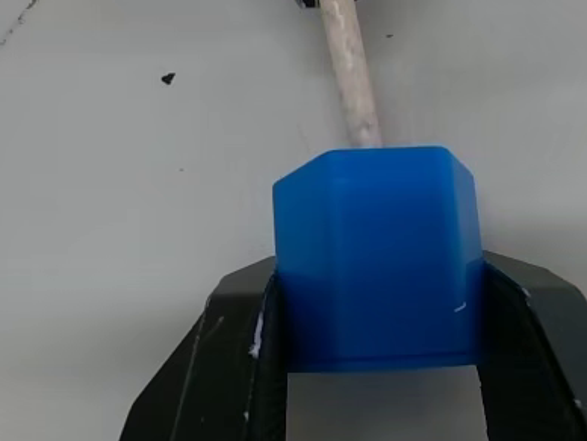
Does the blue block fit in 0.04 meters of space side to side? yes
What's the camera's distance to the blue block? 0.079 meters
